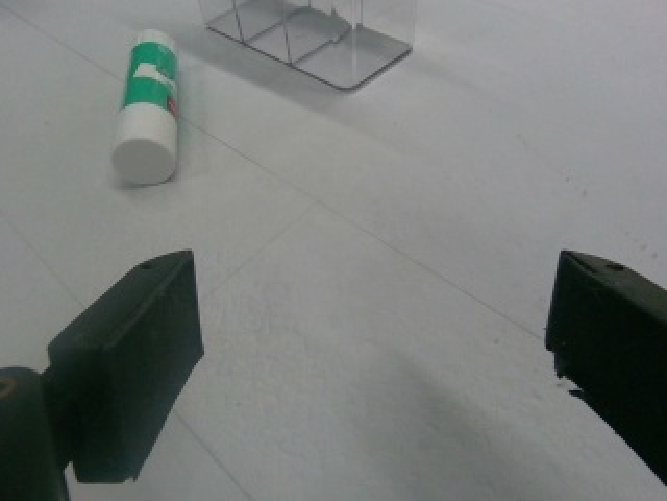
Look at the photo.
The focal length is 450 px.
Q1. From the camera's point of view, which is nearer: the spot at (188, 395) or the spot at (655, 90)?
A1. spot at (188, 395)

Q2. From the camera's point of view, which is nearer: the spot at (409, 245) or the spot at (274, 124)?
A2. spot at (409, 245)

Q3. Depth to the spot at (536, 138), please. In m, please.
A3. 0.205

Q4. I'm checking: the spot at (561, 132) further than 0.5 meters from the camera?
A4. Nope.

